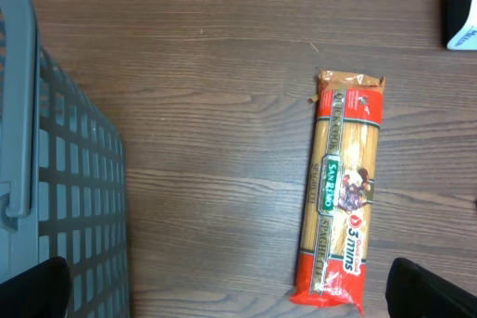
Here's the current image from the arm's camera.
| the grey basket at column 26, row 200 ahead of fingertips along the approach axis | 3 in |
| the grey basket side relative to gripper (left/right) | Left |
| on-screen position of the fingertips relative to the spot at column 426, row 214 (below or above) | Below |
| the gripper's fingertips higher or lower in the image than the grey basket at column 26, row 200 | Lower |
